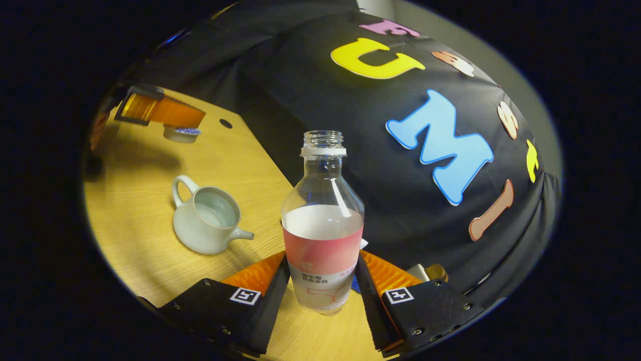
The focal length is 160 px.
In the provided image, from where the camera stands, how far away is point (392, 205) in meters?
0.441

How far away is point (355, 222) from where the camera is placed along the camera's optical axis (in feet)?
0.295

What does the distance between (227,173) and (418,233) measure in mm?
567

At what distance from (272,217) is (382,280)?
0.824 feet

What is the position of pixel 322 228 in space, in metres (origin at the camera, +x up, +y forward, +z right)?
(-0.027, 0.083, 0.001)

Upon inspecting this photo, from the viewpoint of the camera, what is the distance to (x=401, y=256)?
1.468 feet

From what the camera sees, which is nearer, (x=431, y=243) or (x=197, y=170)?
(x=197, y=170)

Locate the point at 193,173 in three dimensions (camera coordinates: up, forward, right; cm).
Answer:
(2.0, 18.9, -20.2)

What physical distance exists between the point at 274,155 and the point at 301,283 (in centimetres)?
49.0

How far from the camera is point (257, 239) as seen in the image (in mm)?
214

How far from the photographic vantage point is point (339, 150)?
0.095 metres

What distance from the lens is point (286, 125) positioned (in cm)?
49.4

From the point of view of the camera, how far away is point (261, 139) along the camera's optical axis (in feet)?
1.738

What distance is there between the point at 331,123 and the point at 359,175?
19.9 cm

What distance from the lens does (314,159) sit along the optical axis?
0.309 feet

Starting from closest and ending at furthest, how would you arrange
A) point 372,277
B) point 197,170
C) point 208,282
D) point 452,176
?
point 208,282
point 372,277
point 197,170
point 452,176

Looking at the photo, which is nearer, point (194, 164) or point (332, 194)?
point (332, 194)

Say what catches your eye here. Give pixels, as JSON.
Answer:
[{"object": "water bottle", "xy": [322, 235]}, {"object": "lid", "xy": [181, 134]}, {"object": "matt wood-grain table", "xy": [139, 235]}, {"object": "teapot", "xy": [205, 220]}]
